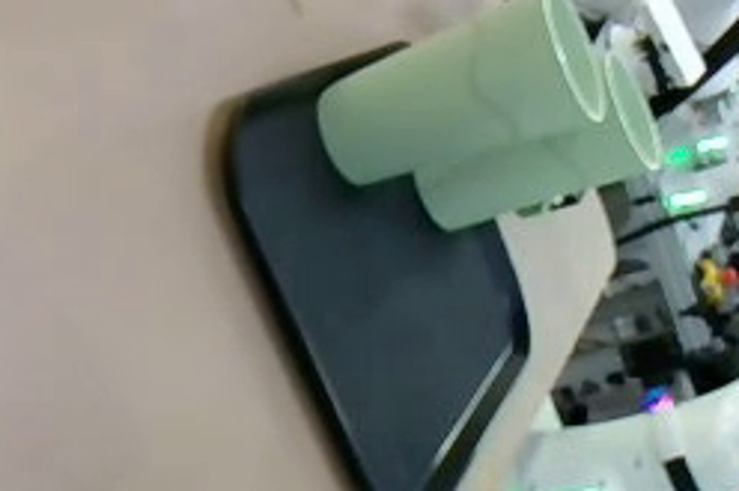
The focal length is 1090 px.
Query: How much jaw opening does the cup near <514, 75> require? Answer in millimeters. Roughly is fine. Leave out the unit.
Result: 74
Query: What length does the cup near <514, 75> have? Answer in millimeters. Roughly is fine. Leave out the unit.
Result: 173
Query: which one closer to camera, the cup near <514, 75> or the black tray near <400, 307>?
Result: cup
